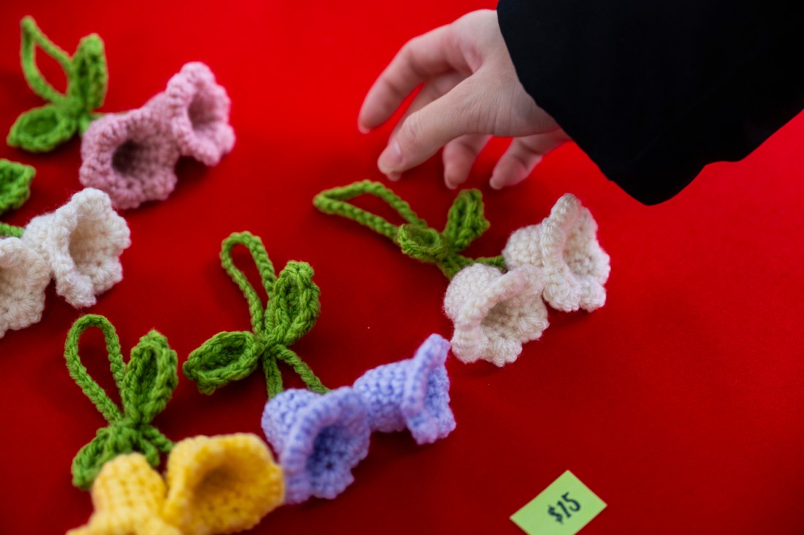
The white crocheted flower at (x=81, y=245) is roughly 5.0 centimetres across.
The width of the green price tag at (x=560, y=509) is 2.2 centimetres.
